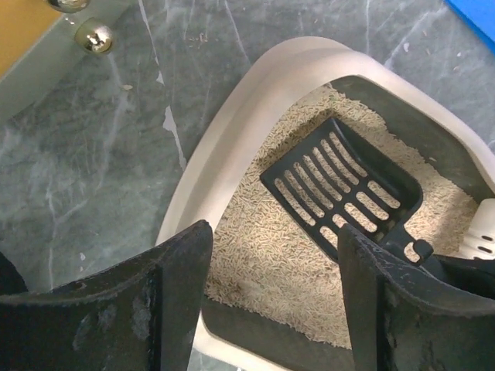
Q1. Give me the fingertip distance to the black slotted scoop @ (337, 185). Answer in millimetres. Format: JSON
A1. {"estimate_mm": 167}

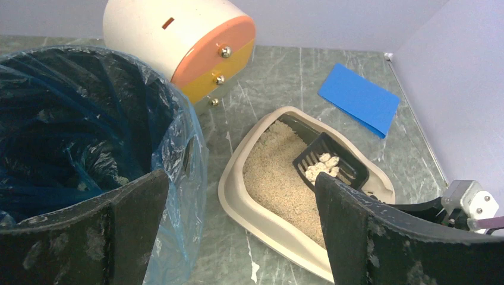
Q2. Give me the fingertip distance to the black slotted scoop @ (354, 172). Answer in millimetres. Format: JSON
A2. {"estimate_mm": 380}

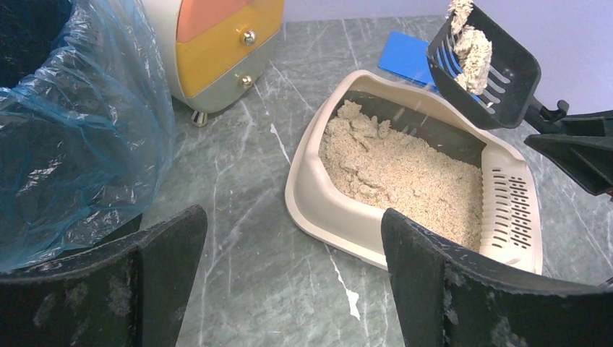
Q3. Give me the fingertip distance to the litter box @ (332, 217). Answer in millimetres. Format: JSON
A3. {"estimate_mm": 236}

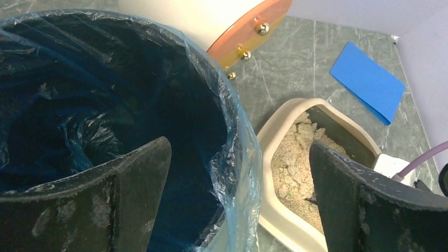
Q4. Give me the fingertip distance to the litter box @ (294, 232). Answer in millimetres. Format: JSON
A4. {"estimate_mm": 349}

